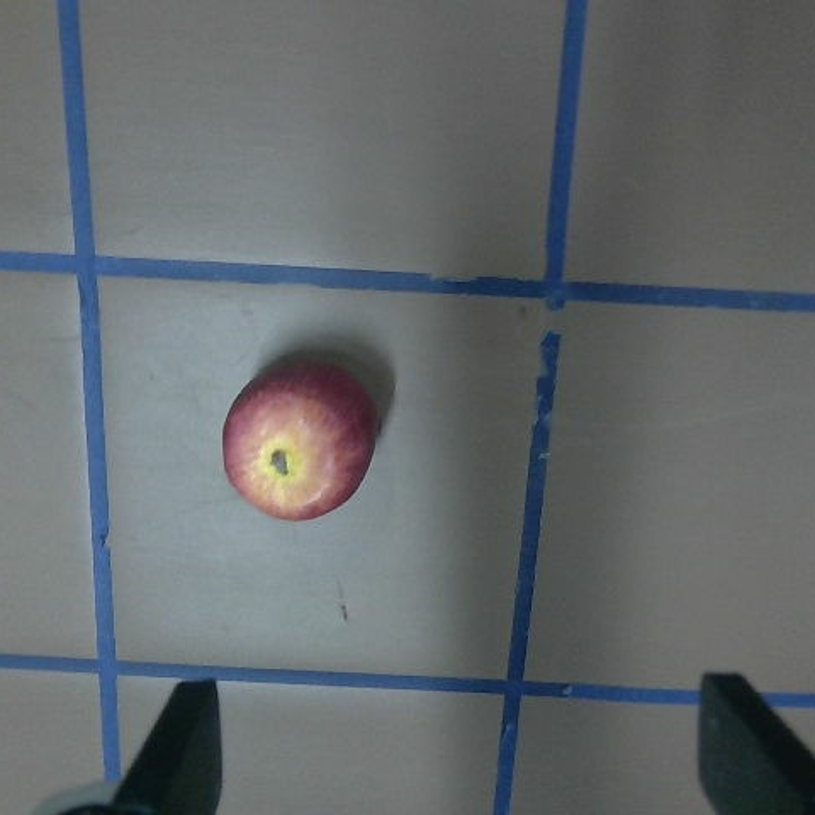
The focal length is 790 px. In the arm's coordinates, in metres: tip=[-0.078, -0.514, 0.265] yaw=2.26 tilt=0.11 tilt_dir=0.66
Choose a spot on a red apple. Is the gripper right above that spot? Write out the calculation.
Red apple: pixel (299, 432)
Spot straight below the gripper: (420, 406)
Offset right in the picture ≈ -0.057 m
Offset up in the picture ≈ 0.003 m
Picture right, in the arm's axes = (cos(yaw), sin(yaw)) = (cos(2.26), sin(2.26)) = (-0.636, 0.772)
Picture up, in the arm's axes = (-sin(yaw), cos(yaw)) = (-0.772, -0.636)
Move = offset right × picture right + offset up × picture up = -0.057 × (-0.636, 0.772) + 0.003 × (-0.772, -0.636) = (0.034, -0.046) m
Goal = tip + move = (-0.078, -0.514) + (0.034, -0.046) = (-0.044, -0.560) m
Length of the move = √(0.034² + (-0.046)²) = 0.057 m
Lined up (within 0.02 m)? 0.057 ≥ 0.02, so no
